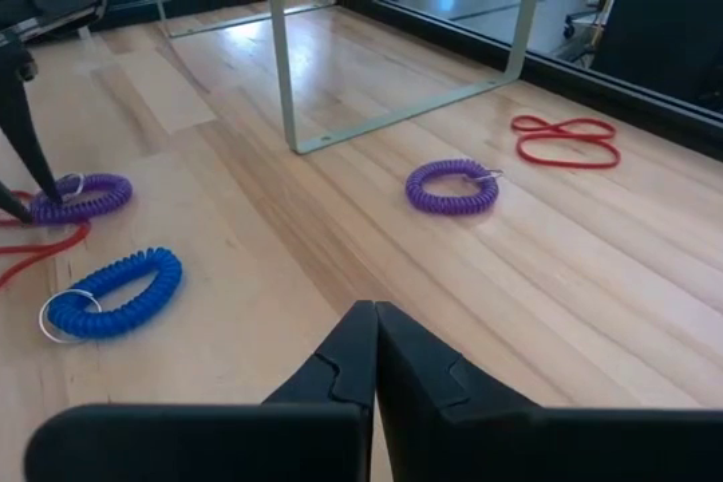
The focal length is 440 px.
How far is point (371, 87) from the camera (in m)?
0.378
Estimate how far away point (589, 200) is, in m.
0.255
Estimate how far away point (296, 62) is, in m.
0.429
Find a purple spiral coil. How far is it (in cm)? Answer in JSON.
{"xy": [442, 205], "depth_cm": 24.5}
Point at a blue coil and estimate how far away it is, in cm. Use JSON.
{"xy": [89, 326], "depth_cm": 18.4}
